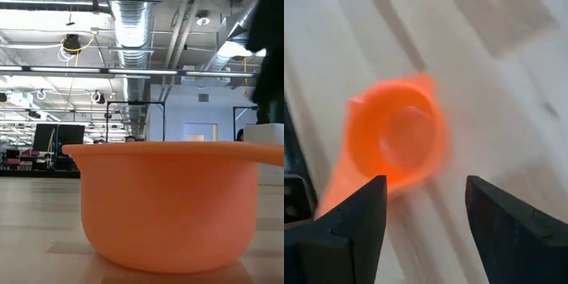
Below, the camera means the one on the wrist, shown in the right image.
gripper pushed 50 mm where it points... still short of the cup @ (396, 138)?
yes
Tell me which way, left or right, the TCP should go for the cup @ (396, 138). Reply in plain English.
The lateral correction needed for the cup @ (396, 138) is to the left.
